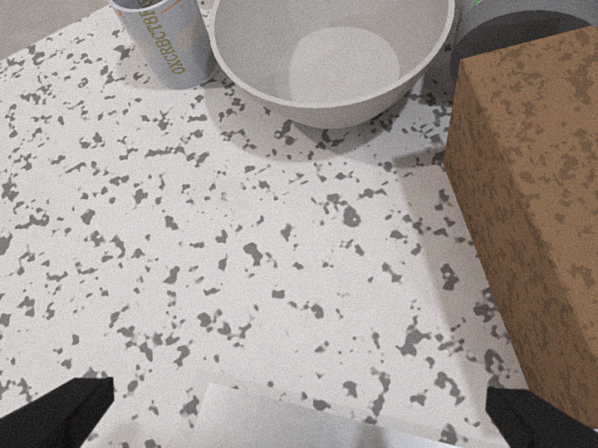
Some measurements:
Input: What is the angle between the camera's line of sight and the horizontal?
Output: 63 deg
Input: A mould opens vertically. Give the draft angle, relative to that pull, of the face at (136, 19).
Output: 0 deg
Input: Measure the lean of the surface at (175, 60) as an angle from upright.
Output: 3 deg
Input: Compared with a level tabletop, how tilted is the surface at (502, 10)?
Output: 28 deg
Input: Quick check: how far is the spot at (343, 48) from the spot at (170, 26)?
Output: 0.10 meters
